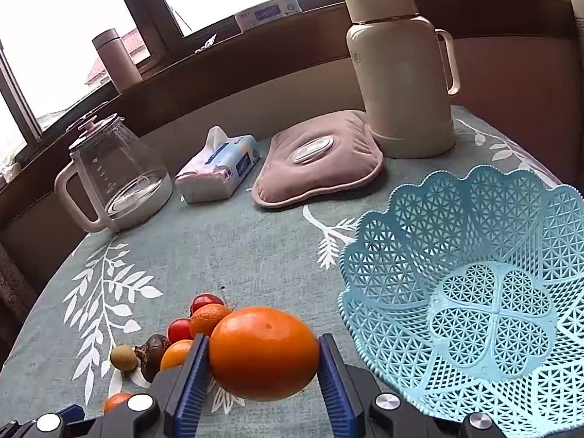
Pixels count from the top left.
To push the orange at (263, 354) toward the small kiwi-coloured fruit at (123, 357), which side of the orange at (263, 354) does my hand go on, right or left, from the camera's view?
right
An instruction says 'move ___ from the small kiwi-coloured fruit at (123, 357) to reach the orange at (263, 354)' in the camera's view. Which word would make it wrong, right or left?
left
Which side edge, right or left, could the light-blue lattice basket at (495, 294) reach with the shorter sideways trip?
right
